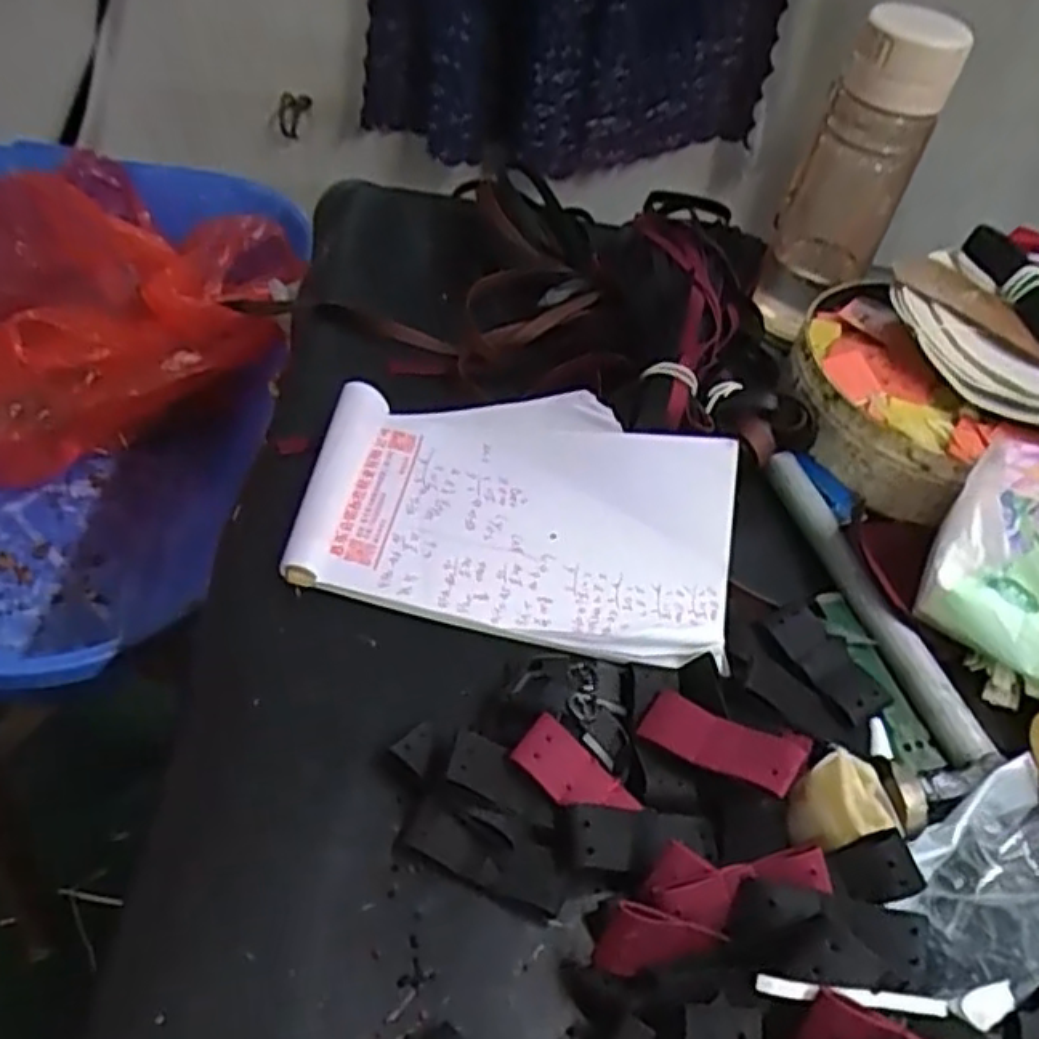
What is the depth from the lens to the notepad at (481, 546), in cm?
47.0
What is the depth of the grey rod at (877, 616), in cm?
47.2
